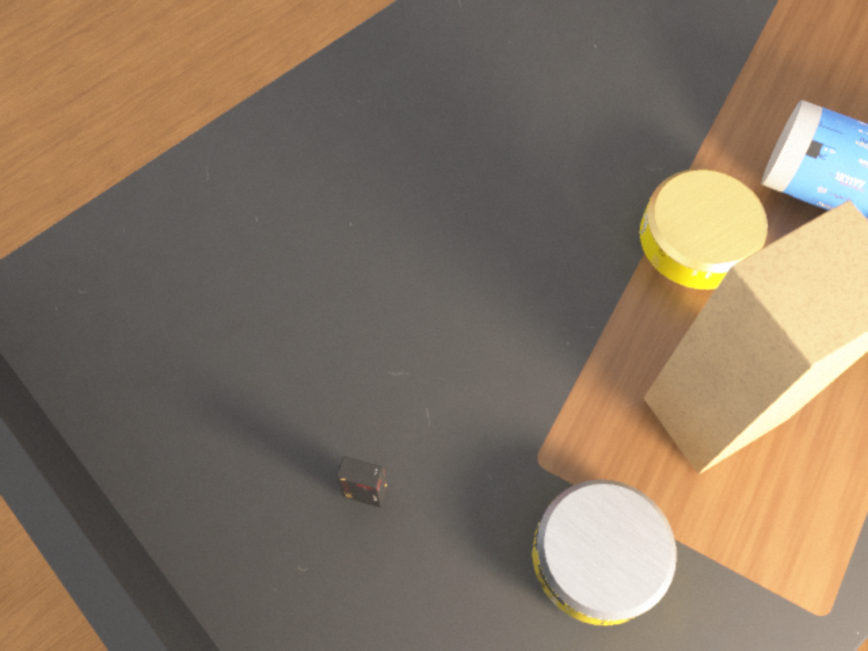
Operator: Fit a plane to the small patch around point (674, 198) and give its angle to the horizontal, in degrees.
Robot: about 0°
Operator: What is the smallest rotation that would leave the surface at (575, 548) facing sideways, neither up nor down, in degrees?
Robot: about 90°
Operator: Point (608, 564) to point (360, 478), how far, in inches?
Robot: about 6.2 inches
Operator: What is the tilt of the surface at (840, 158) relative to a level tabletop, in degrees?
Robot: about 32°
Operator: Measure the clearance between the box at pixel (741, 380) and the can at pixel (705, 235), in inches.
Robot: about 1.8 inches
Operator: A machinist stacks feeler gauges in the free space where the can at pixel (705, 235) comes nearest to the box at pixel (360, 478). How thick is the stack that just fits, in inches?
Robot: about 9.9 inches
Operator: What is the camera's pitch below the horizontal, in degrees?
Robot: about 66°
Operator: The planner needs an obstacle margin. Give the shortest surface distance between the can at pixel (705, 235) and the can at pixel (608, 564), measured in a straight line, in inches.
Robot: about 6.4 inches
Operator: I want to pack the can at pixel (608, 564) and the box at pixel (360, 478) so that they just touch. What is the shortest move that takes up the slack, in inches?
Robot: about 4.0 inches
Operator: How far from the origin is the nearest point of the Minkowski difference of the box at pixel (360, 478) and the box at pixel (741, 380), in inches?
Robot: about 7.3 inches
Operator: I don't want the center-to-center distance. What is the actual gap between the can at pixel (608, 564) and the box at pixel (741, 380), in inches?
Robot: about 1.8 inches
